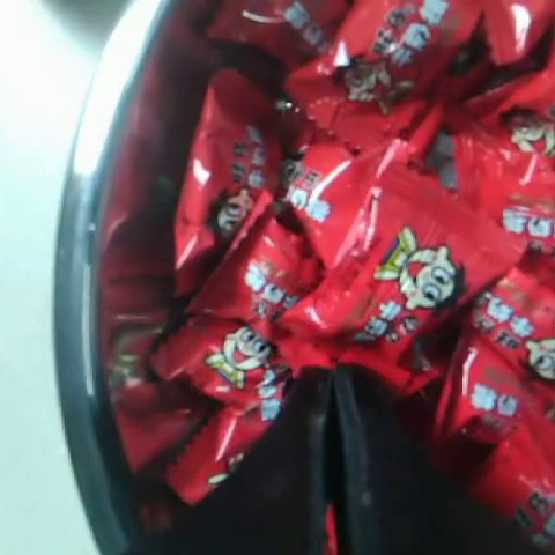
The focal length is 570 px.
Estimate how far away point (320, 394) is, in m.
0.100
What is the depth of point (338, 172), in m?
0.121
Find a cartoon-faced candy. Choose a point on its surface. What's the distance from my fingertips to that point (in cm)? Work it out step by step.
Where the fingertips would meet: at (333, 404), depth: about 12.0 cm
Cartoon-faced candy: at (431, 280), depth: about 10.7 cm
Forward = object depth - fingertip depth = 10.7 - 12.0 = -1.3 cm
Right of the fingertips: about 1.9 cm
Down from the fingertips: about -2.7 cm
Straight-line distance = sqrt(forward^2 + right^2 + down^2) = sqrt((-1.3)^2 + 1.9^2 + (-2.7)^2) = 3.5 cm
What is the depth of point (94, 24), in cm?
14.7
